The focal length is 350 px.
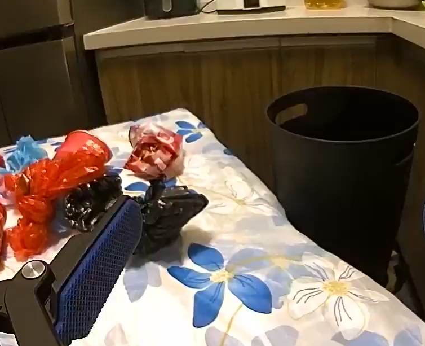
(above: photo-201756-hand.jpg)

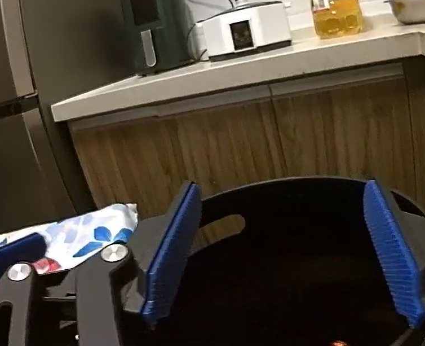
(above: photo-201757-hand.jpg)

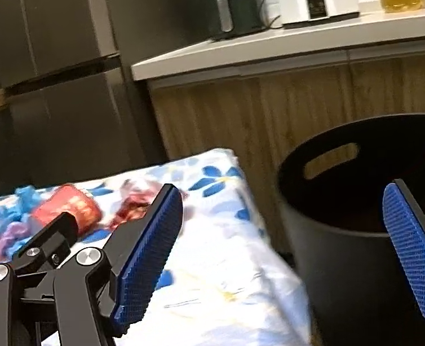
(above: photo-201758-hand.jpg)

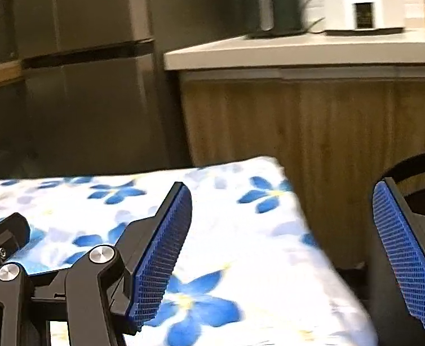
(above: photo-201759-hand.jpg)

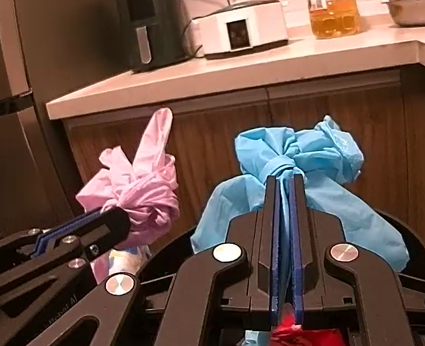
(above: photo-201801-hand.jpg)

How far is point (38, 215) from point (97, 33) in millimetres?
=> ~664 millimetres
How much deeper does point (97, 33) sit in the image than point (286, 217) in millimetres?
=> ~1024 millimetres
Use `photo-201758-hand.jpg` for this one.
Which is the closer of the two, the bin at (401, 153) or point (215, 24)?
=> The bin at (401, 153)
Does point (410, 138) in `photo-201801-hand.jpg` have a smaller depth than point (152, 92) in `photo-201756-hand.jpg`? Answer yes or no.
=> Yes
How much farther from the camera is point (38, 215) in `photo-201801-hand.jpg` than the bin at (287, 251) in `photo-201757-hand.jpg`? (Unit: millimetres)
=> 642 millimetres
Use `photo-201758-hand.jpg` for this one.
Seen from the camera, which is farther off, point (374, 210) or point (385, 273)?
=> Point (374, 210)
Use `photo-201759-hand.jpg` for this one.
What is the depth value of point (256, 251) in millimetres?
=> ~355 millimetres
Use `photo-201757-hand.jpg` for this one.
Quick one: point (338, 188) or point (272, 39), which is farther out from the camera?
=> Point (272, 39)
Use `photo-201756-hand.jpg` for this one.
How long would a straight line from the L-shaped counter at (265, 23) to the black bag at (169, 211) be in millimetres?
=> ~759 millimetres
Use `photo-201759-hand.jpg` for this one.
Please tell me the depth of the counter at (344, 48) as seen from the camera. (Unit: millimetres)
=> ~712 millimetres
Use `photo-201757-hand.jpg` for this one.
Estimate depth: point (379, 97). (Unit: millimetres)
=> ~650 millimetres
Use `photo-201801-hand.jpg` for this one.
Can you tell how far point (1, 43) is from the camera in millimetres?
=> ~749 millimetres
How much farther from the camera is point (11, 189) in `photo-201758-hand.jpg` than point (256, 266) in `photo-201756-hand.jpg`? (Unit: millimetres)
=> 1108 millimetres
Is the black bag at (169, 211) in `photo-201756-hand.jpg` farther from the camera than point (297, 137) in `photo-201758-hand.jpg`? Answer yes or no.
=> No
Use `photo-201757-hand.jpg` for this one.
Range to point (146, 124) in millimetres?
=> ~866 millimetres
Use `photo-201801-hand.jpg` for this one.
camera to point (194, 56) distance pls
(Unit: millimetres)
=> ~1194 millimetres
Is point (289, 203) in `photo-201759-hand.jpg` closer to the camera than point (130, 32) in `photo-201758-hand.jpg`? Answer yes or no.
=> Yes
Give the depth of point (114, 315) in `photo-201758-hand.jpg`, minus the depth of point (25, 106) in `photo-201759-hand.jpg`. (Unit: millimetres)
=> -1231 millimetres
